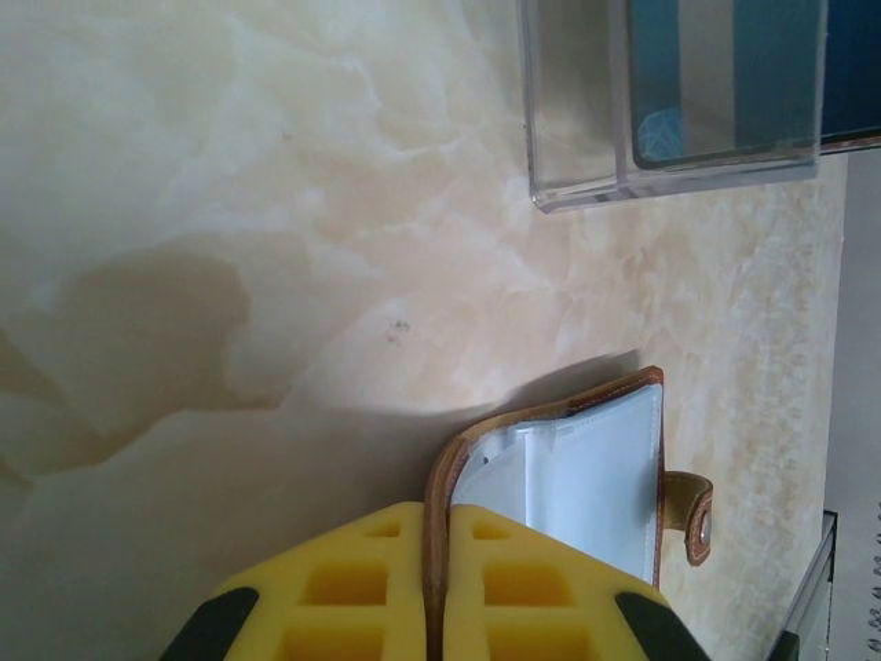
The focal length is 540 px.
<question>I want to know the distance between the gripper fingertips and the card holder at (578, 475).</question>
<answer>Measured from the fingertips, the card holder at (578, 475) is 2.9 in away.</answer>
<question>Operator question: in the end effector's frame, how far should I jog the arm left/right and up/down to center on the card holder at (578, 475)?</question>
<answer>To line the gripper up with the card holder at (578, 475) in its own frame, it should move 1.6 in right and 1.2 in down.</answer>
